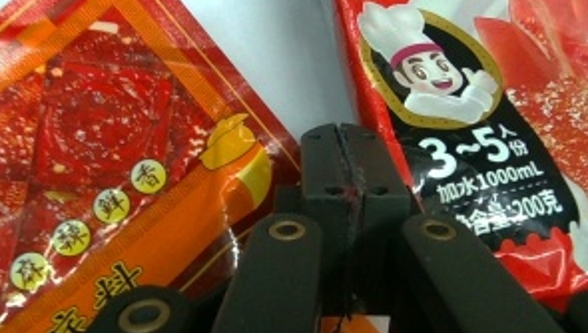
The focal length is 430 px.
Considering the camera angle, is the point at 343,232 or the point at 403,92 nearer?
the point at 343,232

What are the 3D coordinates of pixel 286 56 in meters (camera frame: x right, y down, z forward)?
(-0.002, -0.033, 0.130)

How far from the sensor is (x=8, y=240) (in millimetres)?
101

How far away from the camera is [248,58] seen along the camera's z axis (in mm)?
129

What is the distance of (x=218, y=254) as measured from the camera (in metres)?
0.098

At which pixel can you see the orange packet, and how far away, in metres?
(54, 208), 0.103 metres

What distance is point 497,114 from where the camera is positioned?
0.098m

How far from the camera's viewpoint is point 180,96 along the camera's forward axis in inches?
4.35

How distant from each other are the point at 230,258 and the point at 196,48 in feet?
0.175

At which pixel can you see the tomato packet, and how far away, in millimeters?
(573, 108), 103 millimeters

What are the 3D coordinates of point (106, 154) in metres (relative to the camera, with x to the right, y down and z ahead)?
(-0.046, -0.003, 0.107)

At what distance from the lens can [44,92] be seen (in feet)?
0.344

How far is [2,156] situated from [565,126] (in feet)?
0.436

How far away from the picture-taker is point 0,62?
10.3 centimetres

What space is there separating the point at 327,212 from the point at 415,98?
4.0 centimetres

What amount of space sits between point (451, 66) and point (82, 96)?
0.301 ft

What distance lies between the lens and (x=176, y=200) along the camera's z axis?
0.347 ft

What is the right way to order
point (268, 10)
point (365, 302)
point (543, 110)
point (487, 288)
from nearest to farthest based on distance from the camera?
1. point (487, 288)
2. point (365, 302)
3. point (543, 110)
4. point (268, 10)

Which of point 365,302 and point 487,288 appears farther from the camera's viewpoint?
point 365,302
